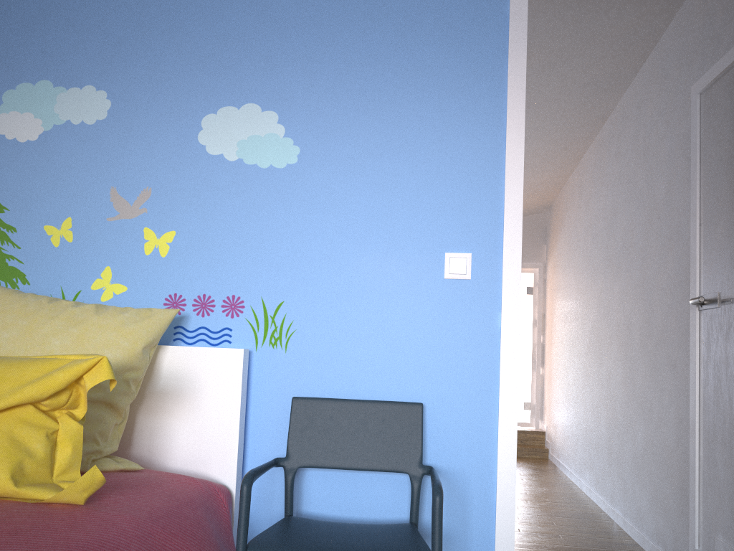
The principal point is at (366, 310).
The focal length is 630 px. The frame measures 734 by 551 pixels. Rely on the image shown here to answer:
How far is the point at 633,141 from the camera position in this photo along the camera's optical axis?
4412 millimetres

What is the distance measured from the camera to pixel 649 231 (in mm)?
3991

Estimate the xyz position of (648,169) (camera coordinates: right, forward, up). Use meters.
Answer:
(1.79, 4.05, 0.90)

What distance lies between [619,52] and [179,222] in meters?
3.19

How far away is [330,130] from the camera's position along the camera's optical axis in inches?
79.5

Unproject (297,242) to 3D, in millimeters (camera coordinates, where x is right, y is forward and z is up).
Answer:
(-220, 2002, 213)

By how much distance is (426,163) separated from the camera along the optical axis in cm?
197

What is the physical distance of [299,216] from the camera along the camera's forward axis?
2.01m

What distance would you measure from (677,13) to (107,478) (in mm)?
3784

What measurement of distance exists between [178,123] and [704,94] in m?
2.20

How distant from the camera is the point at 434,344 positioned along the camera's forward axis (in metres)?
1.92

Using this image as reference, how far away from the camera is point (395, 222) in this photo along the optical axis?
6.46 feet

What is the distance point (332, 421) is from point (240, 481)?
343mm

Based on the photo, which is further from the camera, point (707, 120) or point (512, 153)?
point (707, 120)

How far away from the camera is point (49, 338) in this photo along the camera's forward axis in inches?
67.3

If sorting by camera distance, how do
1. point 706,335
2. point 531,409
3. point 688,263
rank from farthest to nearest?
point 531,409, point 688,263, point 706,335

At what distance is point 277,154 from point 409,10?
2.04 feet

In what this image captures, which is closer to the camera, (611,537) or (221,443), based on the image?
(221,443)

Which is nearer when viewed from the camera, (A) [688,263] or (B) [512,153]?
(B) [512,153]

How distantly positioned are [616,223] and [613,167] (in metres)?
0.47

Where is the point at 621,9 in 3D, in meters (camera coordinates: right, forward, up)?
(1.38, 3.45, 1.63)

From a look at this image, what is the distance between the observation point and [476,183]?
76.7 inches

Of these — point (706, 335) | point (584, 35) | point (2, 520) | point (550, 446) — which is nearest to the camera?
point (2, 520)
